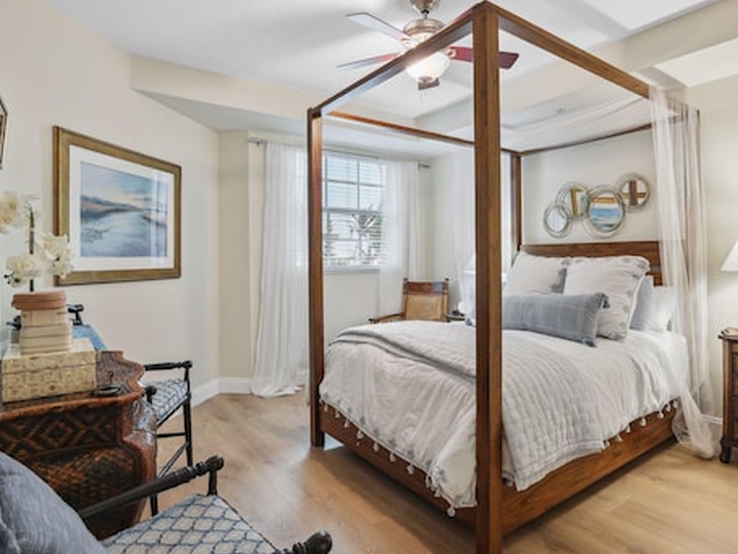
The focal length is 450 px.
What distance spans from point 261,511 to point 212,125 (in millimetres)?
3135

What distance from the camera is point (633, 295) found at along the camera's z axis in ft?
9.29

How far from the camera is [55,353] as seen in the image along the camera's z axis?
149 centimetres

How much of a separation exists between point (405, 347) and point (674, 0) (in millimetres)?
2413

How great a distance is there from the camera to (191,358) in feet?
12.9

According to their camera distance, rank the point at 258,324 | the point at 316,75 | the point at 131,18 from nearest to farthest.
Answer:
the point at 131,18, the point at 316,75, the point at 258,324

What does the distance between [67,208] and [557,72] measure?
3461 millimetres

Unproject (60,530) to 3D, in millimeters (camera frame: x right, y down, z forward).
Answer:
(-524, 433, 836)

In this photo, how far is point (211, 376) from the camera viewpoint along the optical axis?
13.9ft

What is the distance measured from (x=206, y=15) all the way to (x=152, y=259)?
1794mm

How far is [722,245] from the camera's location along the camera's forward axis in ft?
9.47

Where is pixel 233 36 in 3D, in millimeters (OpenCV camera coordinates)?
(-862, -1562, 2980)

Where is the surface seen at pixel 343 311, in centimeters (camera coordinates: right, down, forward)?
(-24, 36, 480)

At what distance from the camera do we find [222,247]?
4.30 m

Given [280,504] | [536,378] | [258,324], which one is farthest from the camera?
[258,324]

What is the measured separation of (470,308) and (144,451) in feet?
8.74

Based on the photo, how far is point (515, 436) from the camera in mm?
1821

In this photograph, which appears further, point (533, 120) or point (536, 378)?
point (533, 120)

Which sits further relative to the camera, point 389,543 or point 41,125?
point 41,125

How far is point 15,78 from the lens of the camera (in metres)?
2.63

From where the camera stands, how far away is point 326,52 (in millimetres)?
3179

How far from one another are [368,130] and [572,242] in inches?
81.0
